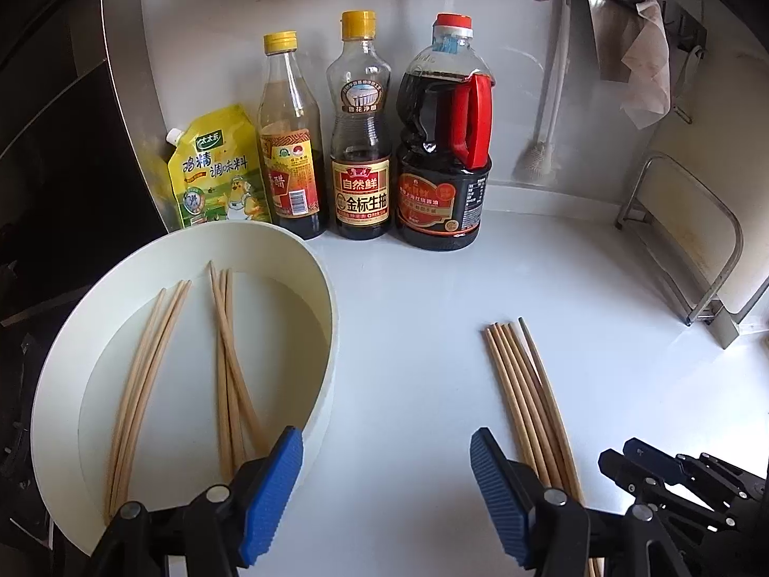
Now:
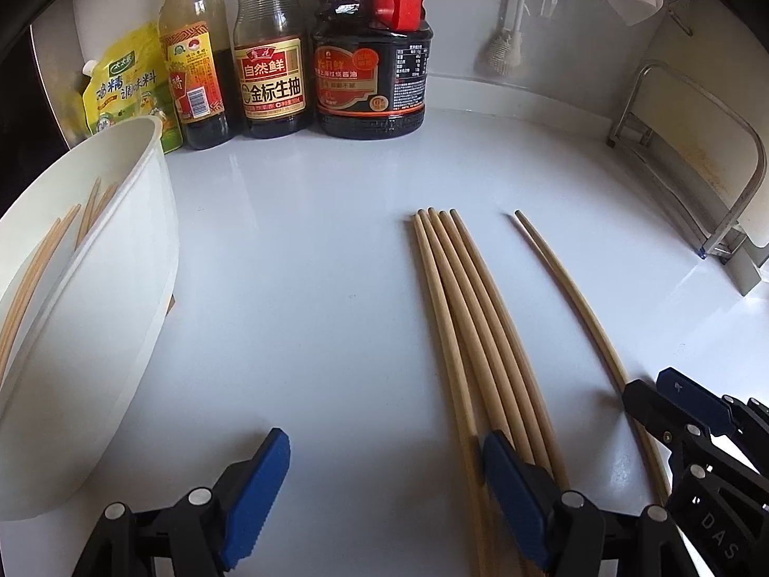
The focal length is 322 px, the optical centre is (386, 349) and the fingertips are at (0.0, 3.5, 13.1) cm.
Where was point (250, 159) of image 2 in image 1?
[340, 256]
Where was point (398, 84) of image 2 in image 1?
[466, 211]
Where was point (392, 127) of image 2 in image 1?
[457, 240]
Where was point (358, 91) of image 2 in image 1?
[437, 216]
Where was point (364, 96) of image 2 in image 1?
[442, 219]
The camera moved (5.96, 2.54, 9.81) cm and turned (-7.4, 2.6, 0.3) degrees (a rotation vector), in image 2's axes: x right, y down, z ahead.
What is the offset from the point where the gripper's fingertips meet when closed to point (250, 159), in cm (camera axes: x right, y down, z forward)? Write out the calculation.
Same point in image 1: (340, 256)
Lens distortion: too large to triangulate
Estimated depth: about 22.0 cm
Right of the camera: about -11.6 cm
Down from the camera: about -16.2 cm
Offset = (right, down, depth) - fingertips = (-11.6, -16.2, 22.0) - (0.0, 3.5, 13.1) = (-11.6, -19.7, 8.9) cm
Between the fingers? no
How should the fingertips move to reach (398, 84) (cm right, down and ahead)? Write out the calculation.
Same point in image 1: (466, 211)
Lens distortion: too large to triangulate
Estimated depth: about 18.9 cm
Right of the camera: about 0.9 cm
Down from the camera: about -20.8 cm
Offset = (right, down, depth) - fingertips = (0.9, -20.8, 18.9) - (0.0, 3.5, 13.1) = (0.9, -24.3, 5.8) cm
Between the fingers? no
